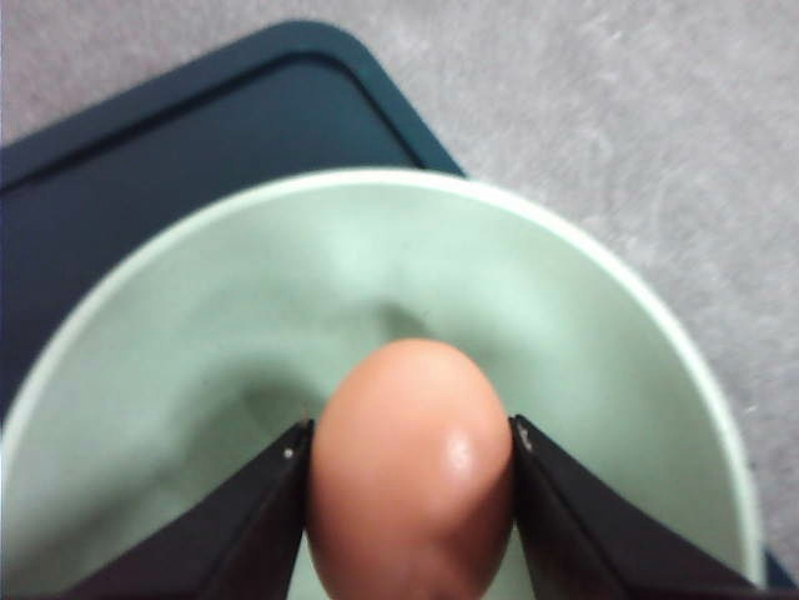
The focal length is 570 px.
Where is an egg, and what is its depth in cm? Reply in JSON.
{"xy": [412, 484], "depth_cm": 10.1}
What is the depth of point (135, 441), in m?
0.123
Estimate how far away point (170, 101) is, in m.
0.183
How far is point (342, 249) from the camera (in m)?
0.136
